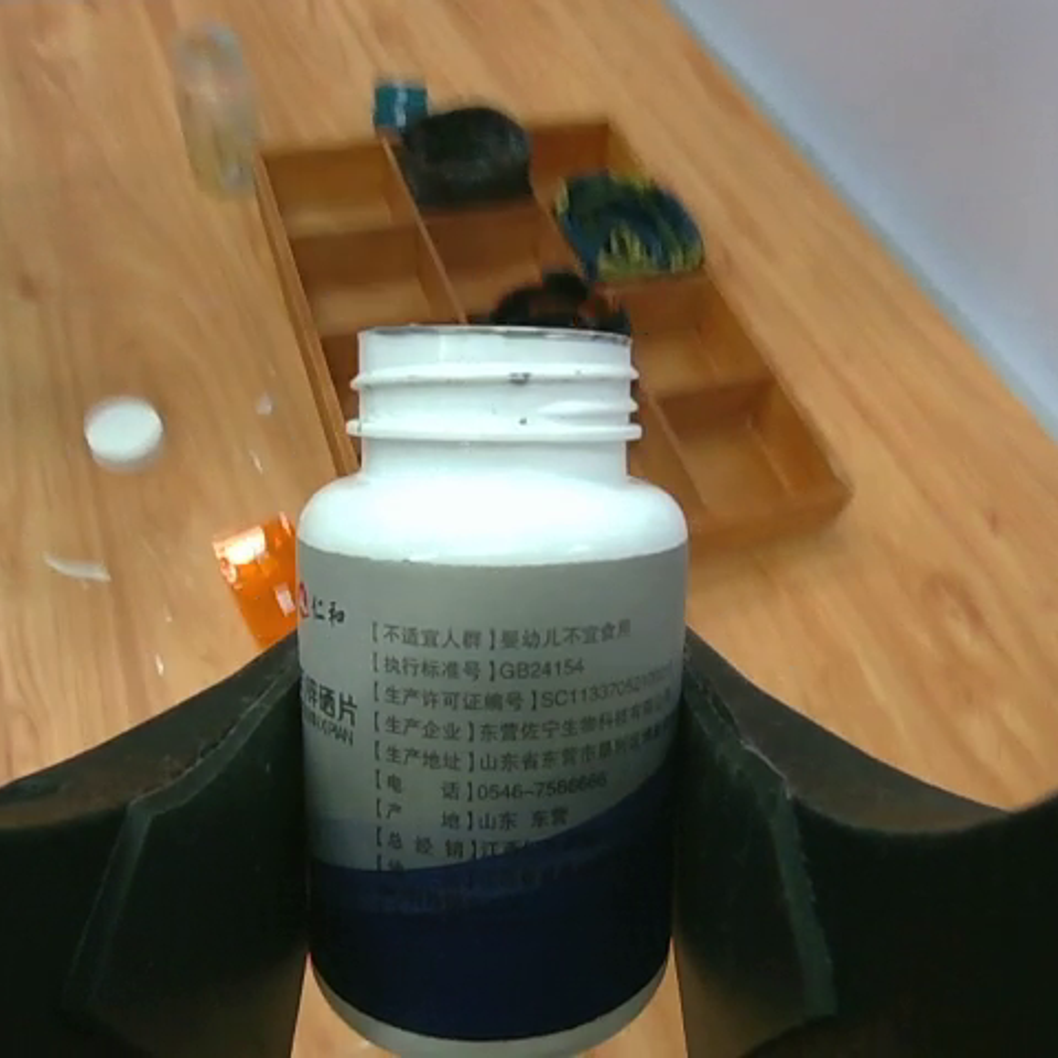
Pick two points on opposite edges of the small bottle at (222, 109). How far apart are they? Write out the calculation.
Real size ≈ 4.8 cm
Opposite edges: (182, 117), (253, 103)
Apparent size = sqrt((253 - 182)^2 + (117 - 103)^2) = 72 px
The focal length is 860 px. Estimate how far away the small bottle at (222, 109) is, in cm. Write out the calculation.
Depth = focal length * real size / apparent size = 860 * 4.8 / 72 = 57.3 cm
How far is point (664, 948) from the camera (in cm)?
11.1
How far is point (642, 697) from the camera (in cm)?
9.8
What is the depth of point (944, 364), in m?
0.600
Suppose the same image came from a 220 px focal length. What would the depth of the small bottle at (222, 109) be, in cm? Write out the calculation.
Depth = focal length * real size / apparent size = 220 * 4.8 / 72 = 14.7 cm
